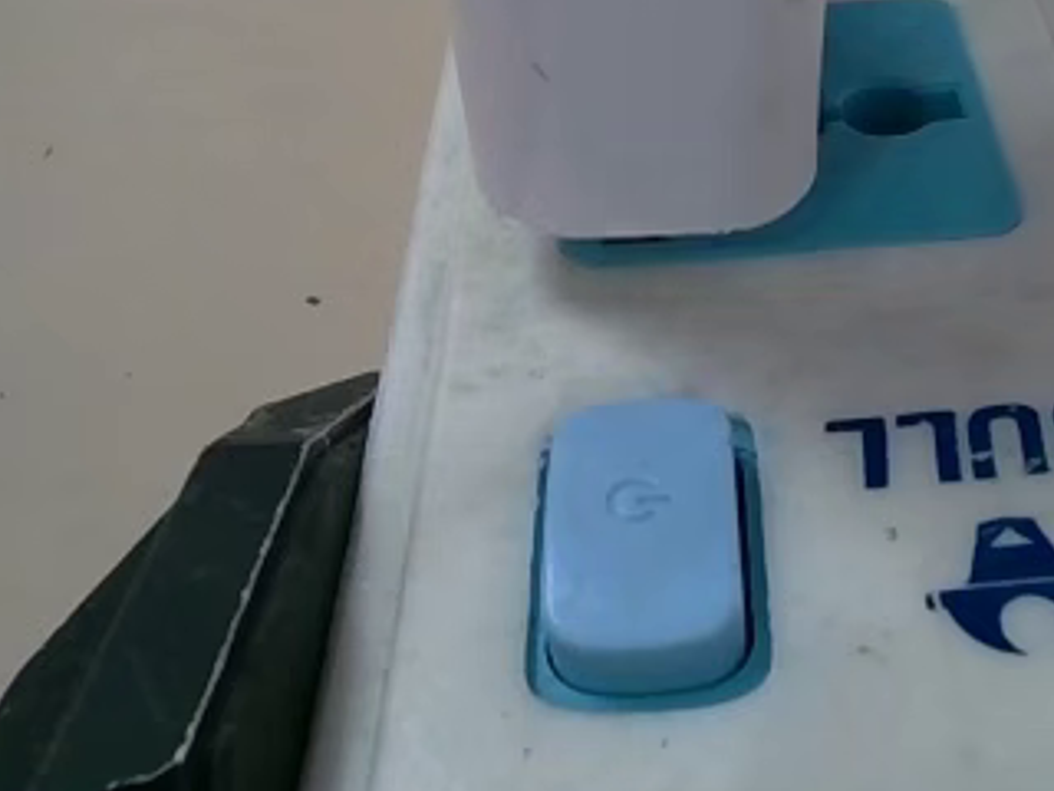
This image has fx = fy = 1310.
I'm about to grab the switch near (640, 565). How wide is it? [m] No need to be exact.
0.01 meters
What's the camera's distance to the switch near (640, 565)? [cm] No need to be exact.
7 centimeters
